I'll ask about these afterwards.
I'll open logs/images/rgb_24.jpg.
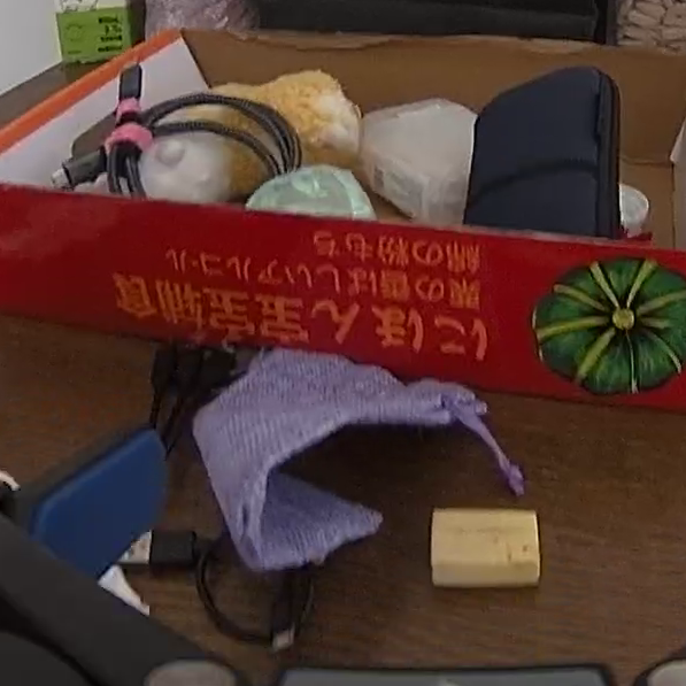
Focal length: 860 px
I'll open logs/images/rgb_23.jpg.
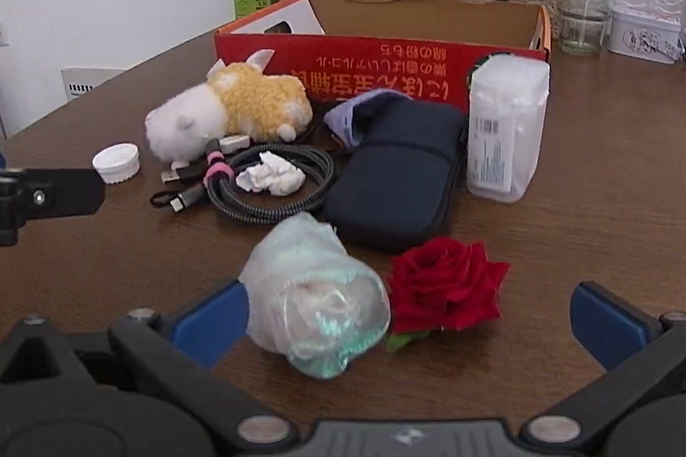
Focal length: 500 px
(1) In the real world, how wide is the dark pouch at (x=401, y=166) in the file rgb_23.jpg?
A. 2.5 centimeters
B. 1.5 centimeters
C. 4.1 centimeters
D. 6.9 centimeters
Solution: D.
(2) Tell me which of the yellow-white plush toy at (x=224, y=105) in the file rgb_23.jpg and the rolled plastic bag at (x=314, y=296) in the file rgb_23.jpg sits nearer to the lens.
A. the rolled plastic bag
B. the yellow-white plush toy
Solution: A.
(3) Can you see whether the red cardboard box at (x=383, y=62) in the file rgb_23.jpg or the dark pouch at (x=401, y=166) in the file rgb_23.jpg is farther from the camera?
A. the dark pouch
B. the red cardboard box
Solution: B.
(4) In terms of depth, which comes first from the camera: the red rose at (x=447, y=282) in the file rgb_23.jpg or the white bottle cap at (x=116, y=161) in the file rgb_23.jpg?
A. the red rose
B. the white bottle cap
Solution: A.
